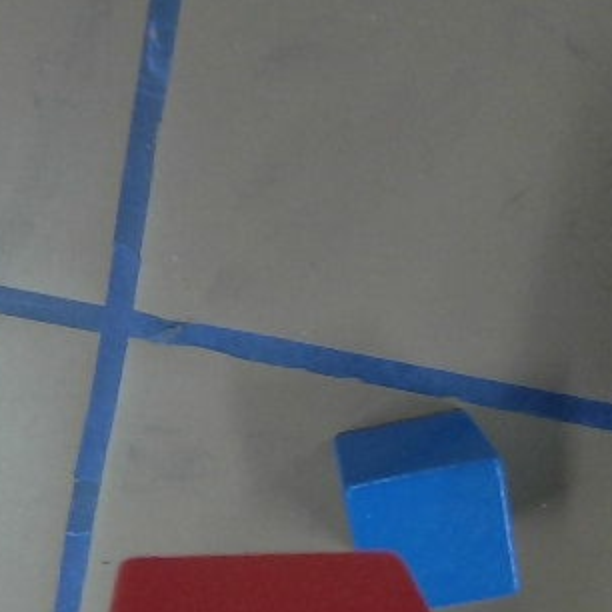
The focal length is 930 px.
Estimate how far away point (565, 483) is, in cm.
33.8
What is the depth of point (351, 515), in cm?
29.4
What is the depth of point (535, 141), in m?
0.301
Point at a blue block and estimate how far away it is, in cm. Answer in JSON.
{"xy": [423, 479], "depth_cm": 28.9}
